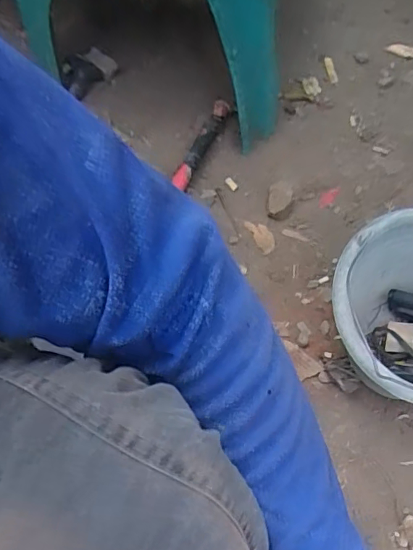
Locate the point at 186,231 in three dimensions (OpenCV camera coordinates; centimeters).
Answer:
(-0.6, -1.5, 23.5)

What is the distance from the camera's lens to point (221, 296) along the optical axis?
0.771 ft

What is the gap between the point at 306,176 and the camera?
0.878 m

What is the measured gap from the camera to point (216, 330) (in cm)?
23.2

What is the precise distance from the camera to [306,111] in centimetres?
94.8

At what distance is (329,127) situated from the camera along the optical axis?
91.7 cm

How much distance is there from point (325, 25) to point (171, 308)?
98.0 cm

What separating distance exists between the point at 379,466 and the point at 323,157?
0.529 m

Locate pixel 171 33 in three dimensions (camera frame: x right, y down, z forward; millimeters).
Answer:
(-42, -405, 1071)

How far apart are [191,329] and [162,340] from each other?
0.015m

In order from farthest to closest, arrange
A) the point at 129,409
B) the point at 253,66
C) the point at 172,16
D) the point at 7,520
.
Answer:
the point at 172,16, the point at 253,66, the point at 129,409, the point at 7,520

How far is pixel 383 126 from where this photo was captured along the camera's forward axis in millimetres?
897

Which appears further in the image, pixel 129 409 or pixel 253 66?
pixel 253 66

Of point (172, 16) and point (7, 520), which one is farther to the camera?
point (172, 16)

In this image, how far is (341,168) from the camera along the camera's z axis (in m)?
0.879

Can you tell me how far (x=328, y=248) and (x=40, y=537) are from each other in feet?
2.348

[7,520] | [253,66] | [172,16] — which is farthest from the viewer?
[172,16]

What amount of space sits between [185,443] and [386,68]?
3.079 feet

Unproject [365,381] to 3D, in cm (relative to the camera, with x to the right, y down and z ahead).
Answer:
(22.9, 15.1, 66.6)

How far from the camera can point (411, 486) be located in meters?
0.589

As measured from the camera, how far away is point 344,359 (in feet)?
2.261

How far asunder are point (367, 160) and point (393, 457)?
50.6cm
